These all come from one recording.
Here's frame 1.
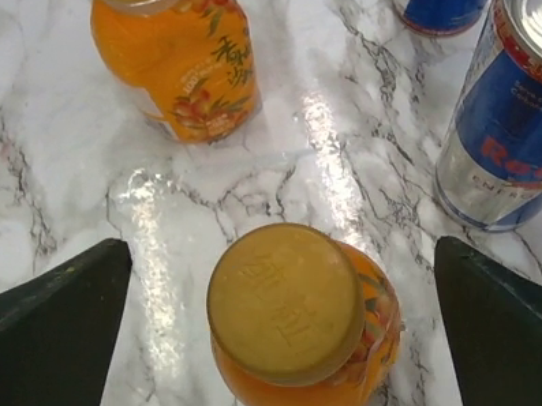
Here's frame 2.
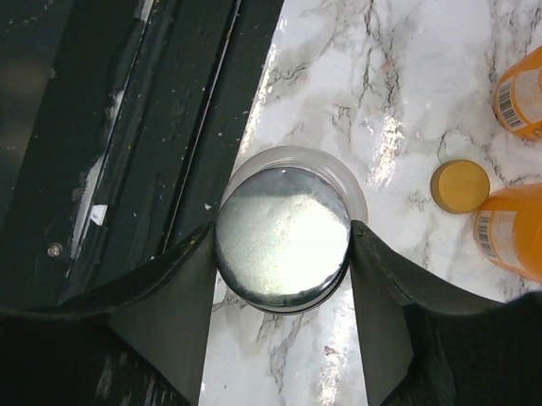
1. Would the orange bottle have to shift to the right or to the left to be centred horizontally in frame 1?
right
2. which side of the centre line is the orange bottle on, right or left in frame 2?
right
